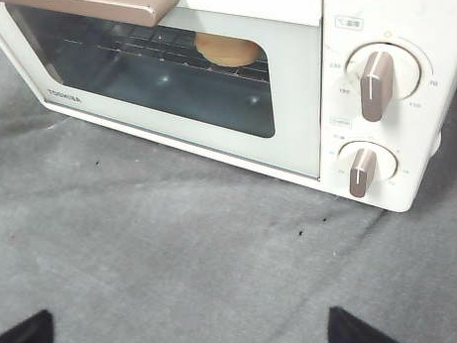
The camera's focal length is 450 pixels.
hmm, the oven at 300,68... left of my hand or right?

right

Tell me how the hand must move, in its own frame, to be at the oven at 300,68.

right by 0.064 m, up by 0.058 m, forward by 0.167 m

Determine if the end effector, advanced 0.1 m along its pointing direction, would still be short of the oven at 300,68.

yes

